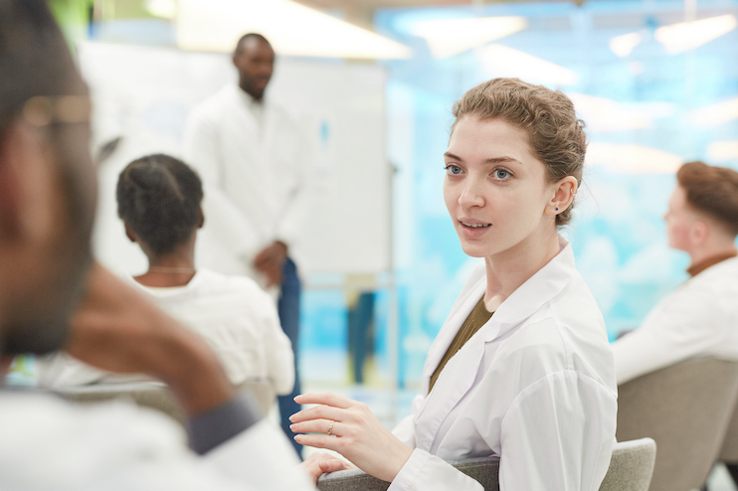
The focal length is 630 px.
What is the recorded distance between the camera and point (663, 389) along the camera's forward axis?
180 cm

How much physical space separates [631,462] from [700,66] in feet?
14.1

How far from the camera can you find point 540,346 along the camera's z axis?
0.95 m

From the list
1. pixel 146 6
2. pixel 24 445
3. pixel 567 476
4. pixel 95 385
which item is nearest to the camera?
pixel 24 445

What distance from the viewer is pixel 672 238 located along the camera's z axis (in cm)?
209

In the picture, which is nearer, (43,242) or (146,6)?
(43,242)

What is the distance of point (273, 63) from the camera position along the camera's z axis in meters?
2.68

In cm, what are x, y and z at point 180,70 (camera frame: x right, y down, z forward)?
(-105, -98, 351)

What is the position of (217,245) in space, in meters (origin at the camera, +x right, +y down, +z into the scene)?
(-0.62, 0.00, 2.60)

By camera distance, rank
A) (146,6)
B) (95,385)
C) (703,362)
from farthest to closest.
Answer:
1. (146,6)
2. (703,362)
3. (95,385)

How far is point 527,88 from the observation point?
1.14 meters

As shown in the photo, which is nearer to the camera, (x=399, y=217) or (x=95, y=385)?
(x=95, y=385)

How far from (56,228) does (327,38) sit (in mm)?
4427

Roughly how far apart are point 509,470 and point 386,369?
3.47m

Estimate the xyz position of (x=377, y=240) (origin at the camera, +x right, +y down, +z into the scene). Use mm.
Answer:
(51, -33, 3826)

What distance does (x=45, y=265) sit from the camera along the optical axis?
0.80 feet

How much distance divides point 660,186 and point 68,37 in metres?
4.82

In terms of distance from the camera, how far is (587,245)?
15.0 ft

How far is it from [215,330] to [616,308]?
3.74 metres

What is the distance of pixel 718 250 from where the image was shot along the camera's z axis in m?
2.01

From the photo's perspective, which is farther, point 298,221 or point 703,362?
point 298,221

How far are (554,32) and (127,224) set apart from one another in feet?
12.7

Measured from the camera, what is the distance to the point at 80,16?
1.11ft
